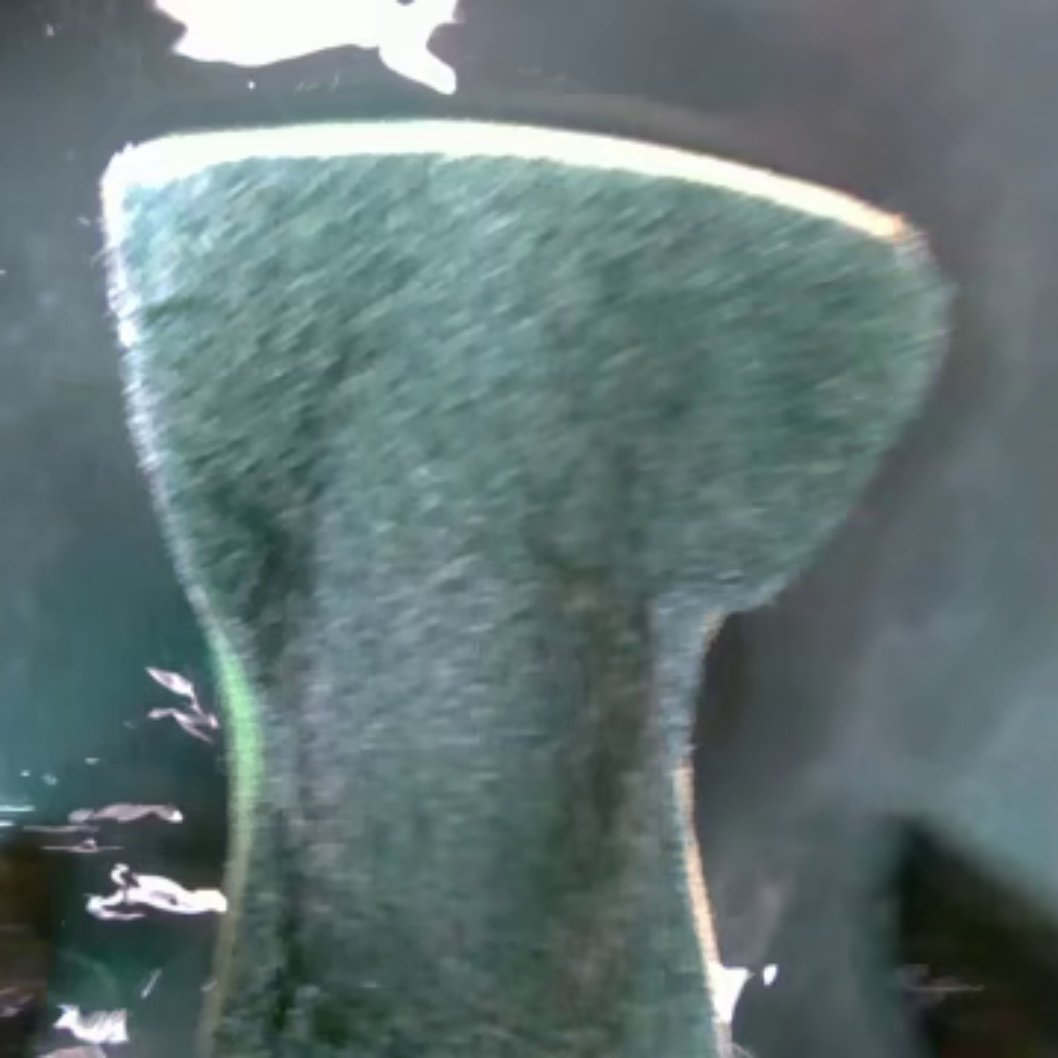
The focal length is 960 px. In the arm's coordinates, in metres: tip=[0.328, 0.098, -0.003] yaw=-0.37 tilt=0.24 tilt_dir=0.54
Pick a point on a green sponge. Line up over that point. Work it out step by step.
Green sponge: pixel (533, 357)
Where the gripper would land: (462, 869)
Offset right in the picture ≈ 0.005 m
Offset up in the picture ≈ 0.050 m
Picture right, in the arm's axes = (cos(yaw), sin(yaw)) = (cos(-0.37), sin(-0.37)) = (0.932, -0.362)
Picture up, in the arm's axes = (-sin(yaw), cos(yaw)) = (0.362, 0.932)
Move = offset right × picture right + offset up × picture up = 0.005 × (0.932, -0.362) + 0.050 × (0.362, 0.932) = (0.023, 0.045) m
New position = tip + move = (0.328, 0.098) + (0.023, 0.045) = (0.351, 0.143) m
Distance to move = √(0.023² + 0.045²) = 0.051 m
Lined up before the move (within 0.02 m)? 0.051 ≥ 0.02, so no
